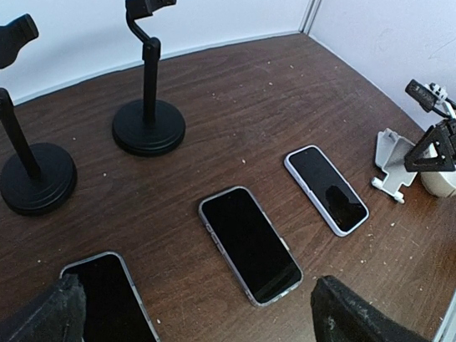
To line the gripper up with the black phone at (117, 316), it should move 8cm left and 17cm down.
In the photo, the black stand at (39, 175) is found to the left of the gripper.
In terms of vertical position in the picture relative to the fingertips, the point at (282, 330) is further down.
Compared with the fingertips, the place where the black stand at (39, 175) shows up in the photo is higher.
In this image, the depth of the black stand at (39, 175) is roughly 33cm.
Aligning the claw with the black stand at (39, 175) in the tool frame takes 21cm left and 8cm down.
